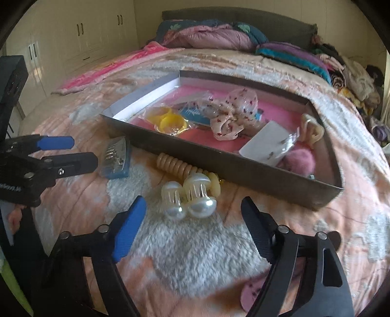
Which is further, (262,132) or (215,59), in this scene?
(215,59)

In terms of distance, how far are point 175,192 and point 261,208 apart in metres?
0.08

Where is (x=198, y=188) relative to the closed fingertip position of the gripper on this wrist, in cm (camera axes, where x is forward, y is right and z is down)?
(-1.6, 0.3, -1.5)

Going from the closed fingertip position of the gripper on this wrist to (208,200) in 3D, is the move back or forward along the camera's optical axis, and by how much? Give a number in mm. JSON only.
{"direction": "back", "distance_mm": 20}

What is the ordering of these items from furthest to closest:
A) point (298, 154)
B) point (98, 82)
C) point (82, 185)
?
point (98, 82)
point (82, 185)
point (298, 154)

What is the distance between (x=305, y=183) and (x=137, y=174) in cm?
16.4

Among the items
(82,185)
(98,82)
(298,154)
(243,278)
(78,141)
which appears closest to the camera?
(243,278)

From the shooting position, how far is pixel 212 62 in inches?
18.85

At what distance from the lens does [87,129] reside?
217 mm

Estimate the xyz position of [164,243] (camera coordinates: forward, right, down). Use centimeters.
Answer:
(11.0, -2.4, 7.0)

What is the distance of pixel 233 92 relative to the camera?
0.631ft

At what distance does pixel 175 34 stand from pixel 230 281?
56.14 inches

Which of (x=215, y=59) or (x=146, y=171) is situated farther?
(x=215, y=59)

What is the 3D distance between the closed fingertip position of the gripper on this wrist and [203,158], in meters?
0.04

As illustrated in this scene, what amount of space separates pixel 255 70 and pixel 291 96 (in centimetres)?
31.0

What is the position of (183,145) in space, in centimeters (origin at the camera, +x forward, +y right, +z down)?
(13.3, -0.9, -1.3)

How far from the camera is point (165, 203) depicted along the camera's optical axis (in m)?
0.12

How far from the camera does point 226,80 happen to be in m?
0.28

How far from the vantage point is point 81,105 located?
1.025 ft

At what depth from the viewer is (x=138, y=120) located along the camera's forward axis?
0.713 ft

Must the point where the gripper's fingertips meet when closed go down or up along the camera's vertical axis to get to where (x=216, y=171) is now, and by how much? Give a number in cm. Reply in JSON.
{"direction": "up", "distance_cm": 2.6}

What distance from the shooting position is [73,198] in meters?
0.13

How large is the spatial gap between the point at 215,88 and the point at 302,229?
29.7 centimetres

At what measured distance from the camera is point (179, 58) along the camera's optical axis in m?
0.56

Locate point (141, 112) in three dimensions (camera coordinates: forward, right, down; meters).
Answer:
(0.241, -0.091, -0.083)

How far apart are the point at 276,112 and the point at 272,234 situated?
0.23 meters

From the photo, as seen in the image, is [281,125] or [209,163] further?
[281,125]
